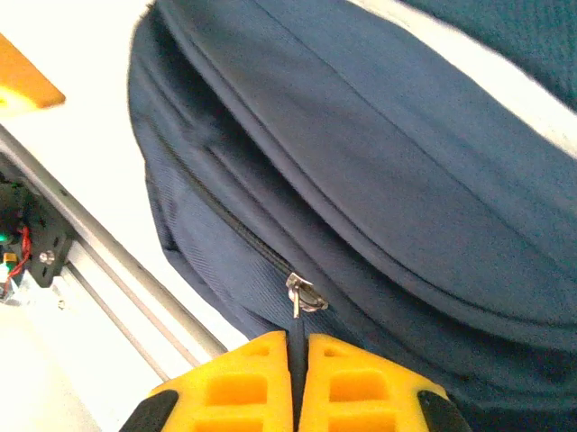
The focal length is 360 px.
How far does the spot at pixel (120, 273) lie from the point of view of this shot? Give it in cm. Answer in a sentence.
From where the picture was taken, the spot at pixel (120, 273) is about 30.8 centimetres away.
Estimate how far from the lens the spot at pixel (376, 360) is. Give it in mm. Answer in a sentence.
The z-distance from the camera to the spot at pixel (376, 360) is 75 millimetres.
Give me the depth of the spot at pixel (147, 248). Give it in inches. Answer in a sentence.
Along the camera's viewing axis, the spot at pixel (147, 248) is 11.5 inches out.
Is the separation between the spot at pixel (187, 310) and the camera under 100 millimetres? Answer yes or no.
No
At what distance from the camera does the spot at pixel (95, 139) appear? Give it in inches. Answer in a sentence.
The spot at pixel (95, 139) lies at roughly 13.3 inches from the camera.
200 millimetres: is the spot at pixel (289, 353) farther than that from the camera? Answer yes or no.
No
